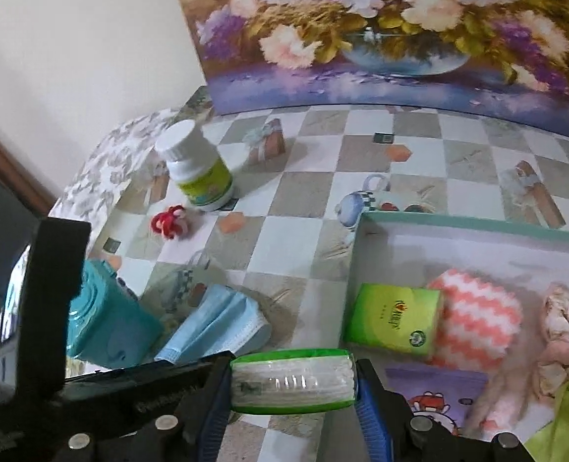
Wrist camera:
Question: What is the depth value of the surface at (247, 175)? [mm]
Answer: 381 mm

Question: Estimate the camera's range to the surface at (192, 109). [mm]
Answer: 526 mm

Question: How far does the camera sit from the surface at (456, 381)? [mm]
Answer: 142 mm

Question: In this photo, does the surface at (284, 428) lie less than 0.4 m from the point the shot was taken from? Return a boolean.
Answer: True

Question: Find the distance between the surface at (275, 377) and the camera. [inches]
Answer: 4.0 in

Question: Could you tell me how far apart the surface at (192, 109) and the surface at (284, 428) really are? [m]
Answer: 0.534 m

